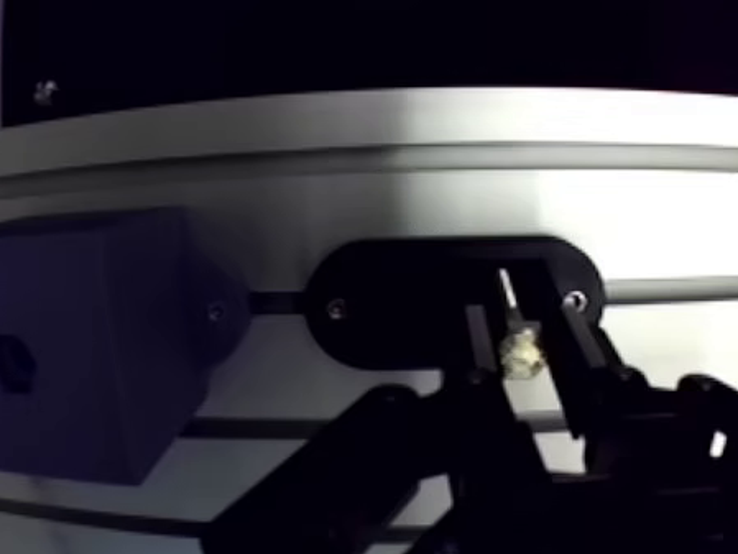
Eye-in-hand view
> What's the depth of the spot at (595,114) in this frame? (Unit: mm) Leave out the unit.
206
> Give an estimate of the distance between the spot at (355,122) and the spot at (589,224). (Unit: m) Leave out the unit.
0.089
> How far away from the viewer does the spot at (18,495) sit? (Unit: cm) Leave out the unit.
25.7
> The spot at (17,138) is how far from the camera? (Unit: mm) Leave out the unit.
222
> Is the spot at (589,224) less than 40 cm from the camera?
yes
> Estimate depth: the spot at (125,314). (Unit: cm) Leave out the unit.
16.8
